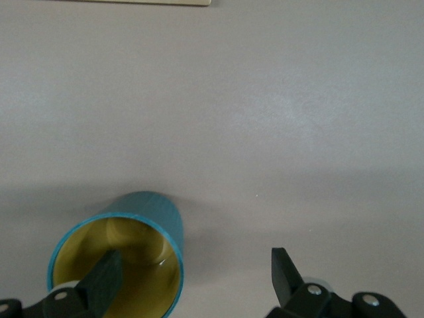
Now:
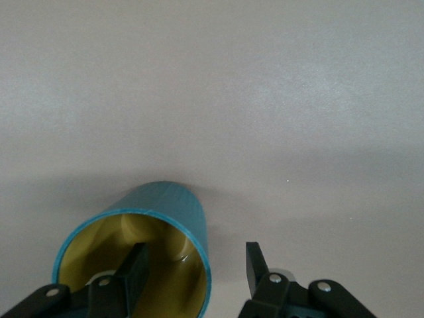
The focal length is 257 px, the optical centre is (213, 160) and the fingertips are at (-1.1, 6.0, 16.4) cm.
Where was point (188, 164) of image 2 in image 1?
[170, 177]
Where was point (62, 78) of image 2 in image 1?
[61, 95]
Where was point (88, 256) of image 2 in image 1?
[76, 259]
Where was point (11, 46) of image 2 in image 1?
[17, 64]
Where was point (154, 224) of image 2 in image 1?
[136, 228]
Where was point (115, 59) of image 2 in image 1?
[110, 81]
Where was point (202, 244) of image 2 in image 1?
[179, 248]
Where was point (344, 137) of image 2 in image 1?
[306, 160]
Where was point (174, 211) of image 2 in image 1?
[156, 216]
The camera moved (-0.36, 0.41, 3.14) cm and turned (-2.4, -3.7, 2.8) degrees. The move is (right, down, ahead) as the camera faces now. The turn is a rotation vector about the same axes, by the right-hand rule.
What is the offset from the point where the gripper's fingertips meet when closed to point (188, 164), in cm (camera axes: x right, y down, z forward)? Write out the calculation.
In image 1: (170, 177)
Lens distortion: small
Corrected for the turn = (170, 177) rotated by (2.4, 3.7, -2.8) degrees = (188, 168)
Shift in y = 168 - 164 = 4 px, too small to triangulate
Depth by eye ~ 22.0 cm
Right of the camera = (x - centre x) * depth / focal length = (188 - 213) * 22.0 / 257 = -2.1 cm
Down from the camera = (y - centre y) * depth / focal length = (164 - 160) * 22.0 / 257 = 0.3 cm
Offset = (right, down, depth) - fingertips = (-2.1, 0.3, 22.0) - (-1.1, 6.0, 16.4) = (-1.0, -5.7, 5.6) cm
Between the fingers? no
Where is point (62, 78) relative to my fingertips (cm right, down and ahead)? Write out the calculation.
In image 1: (61, 95)
Lens distortion: small
Corrected for the turn = (61, 95) rotated by (2.4, 3.7, -2.8) degrees = (78, 93)
Shift in x = 78 - 62 = 16 px
Pixels from centre = 78 - 213 = -135 px
Depth = (focal length * move right - pixels from centre * move ahead) / shift = (257 * (-0.36) - (-135) * 3.14) / 16 = (-92.52 - (-423.9)) / 16 = 331.38 / 16 = 20.7 cm
Right of the camera ~ -12.3 cm
Down from the camera ~ -6.7 cm
Offset = (right, down, depth) - fingertips = (-12.3, -6.7, 20.7) - (-1.1, 6.0, 16.4) = (-11.2, -12.7, 4.3) cm
Between the fingers? no
